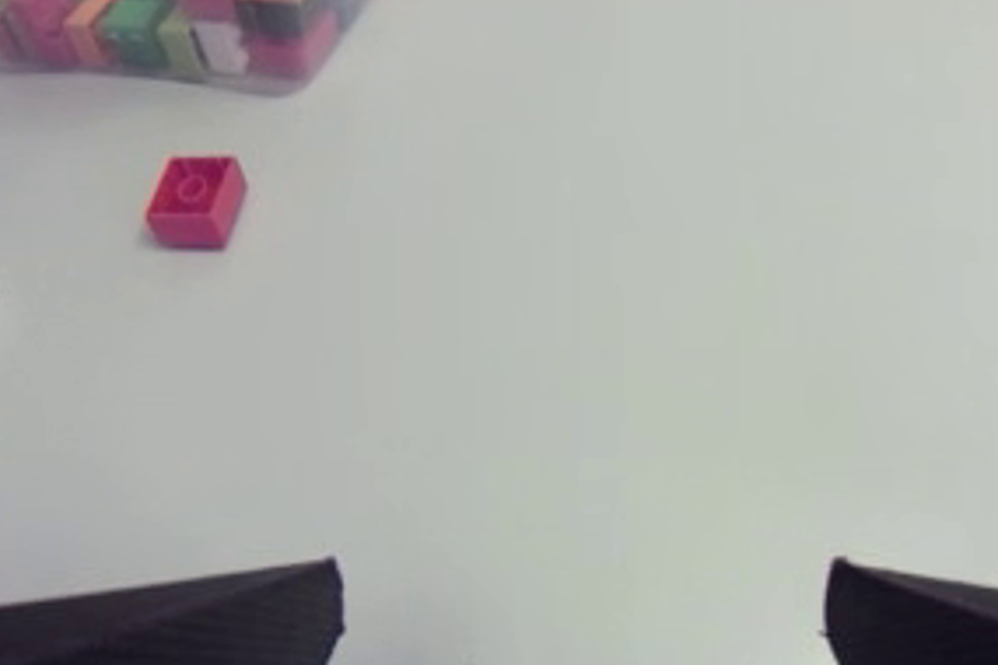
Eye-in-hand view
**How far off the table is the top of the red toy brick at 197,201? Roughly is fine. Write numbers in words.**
two centimetres

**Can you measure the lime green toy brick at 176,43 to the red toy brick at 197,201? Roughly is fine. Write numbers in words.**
ten centimetres

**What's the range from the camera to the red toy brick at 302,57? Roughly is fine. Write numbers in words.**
thirty-two centimetres

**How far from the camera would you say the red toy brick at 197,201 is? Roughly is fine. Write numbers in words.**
twenty-eight centimetres

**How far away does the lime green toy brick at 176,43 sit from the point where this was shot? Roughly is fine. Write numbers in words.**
thirty-two centimetres

